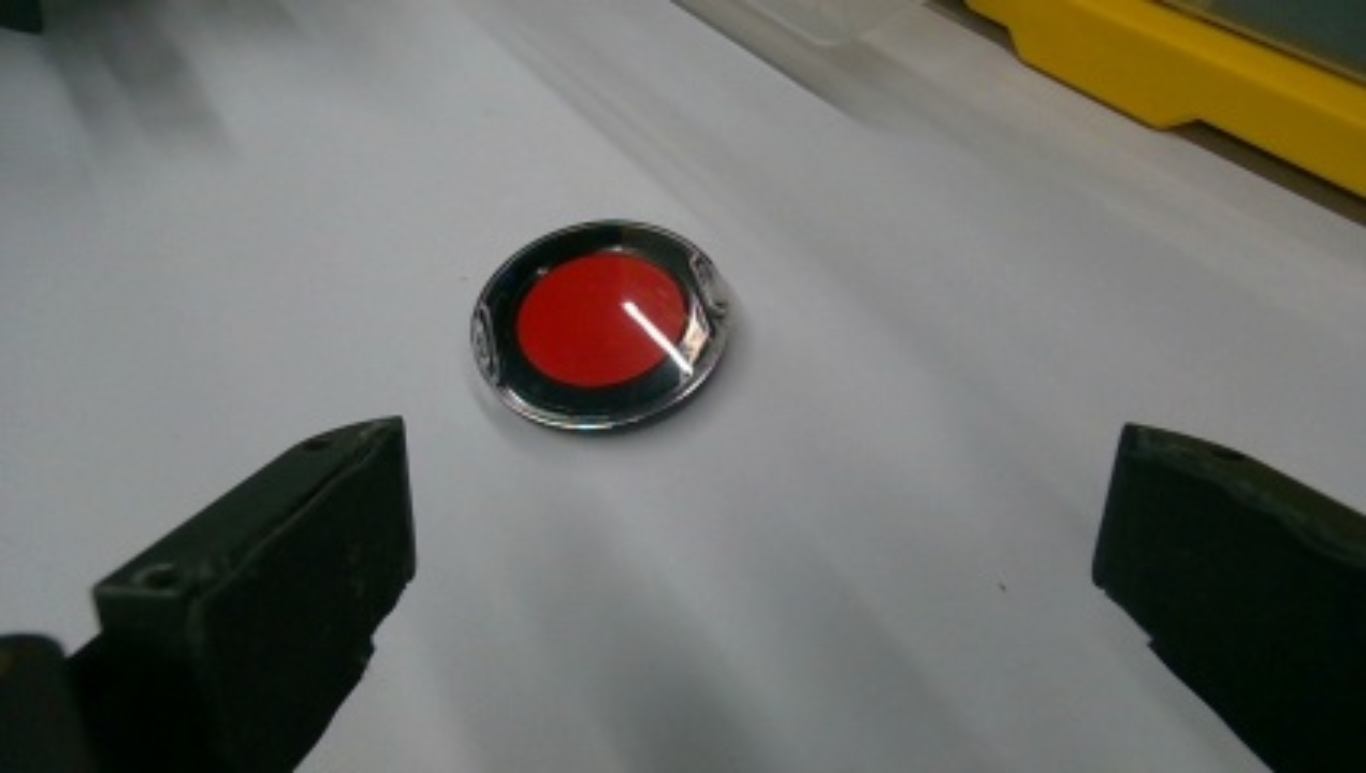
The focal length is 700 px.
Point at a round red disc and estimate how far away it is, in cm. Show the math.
Pixel: (604, 310)
Edges: (520, 346), (682, 292)
Apparent size = sqrt((682 - 520)^2 + (346 - 292)^2) = 171 px
Actual size ≈ 4.1 cm
Depth = focal length * actual size / apparent size = 700 * 4.1 / 171 = 16.8 cm
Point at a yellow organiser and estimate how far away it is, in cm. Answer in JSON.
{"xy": [1177, 72], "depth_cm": 19.1}
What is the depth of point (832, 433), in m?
0.156
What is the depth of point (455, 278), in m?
0.187
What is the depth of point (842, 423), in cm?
15.7
